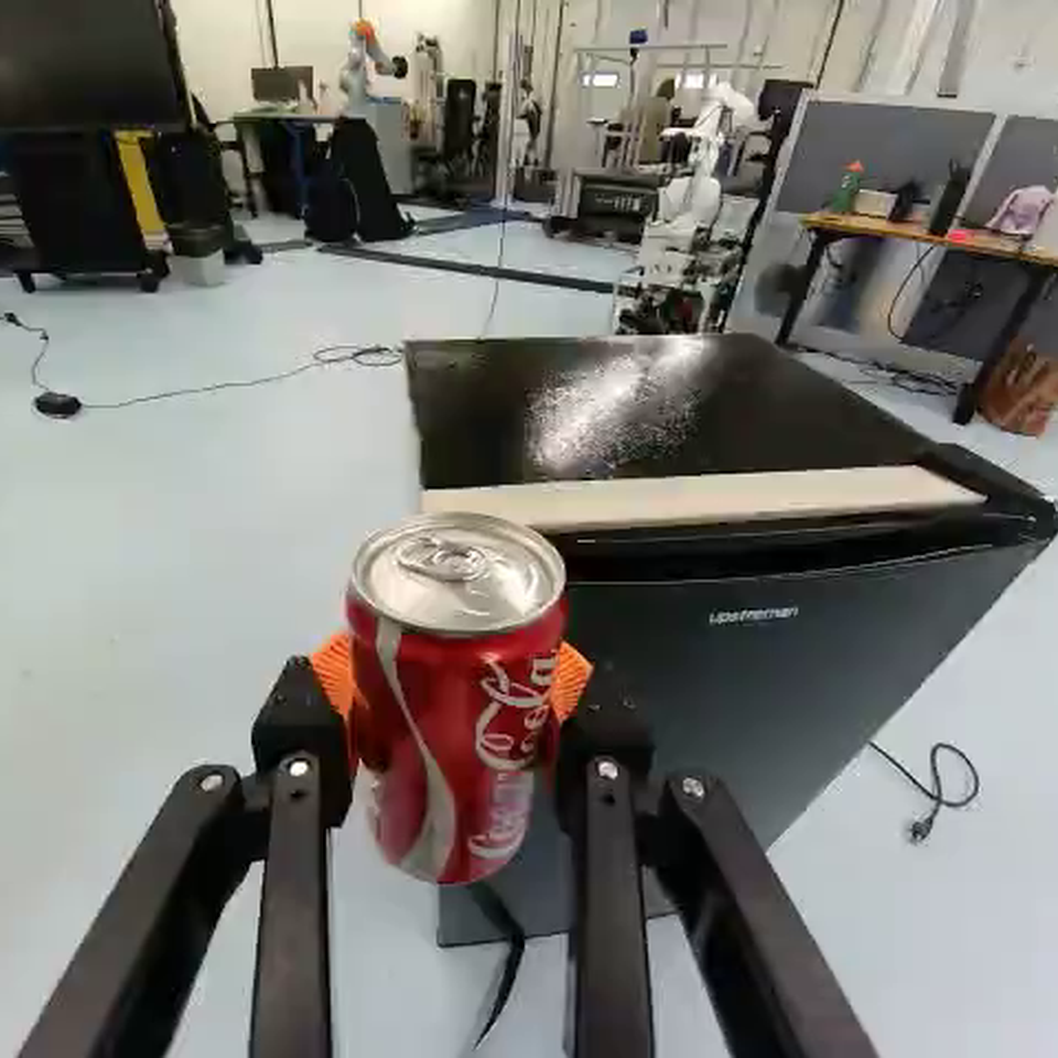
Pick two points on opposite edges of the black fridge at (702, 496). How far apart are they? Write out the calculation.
Physical span ≈ 54.5 cm
Edges: (533, 340), (914, 691)
Span in the image = √((914 - 533)² + (691 - 340)²) = 518 px
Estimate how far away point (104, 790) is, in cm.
96.9
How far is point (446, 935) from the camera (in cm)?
77.7
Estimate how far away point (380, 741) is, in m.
0.136
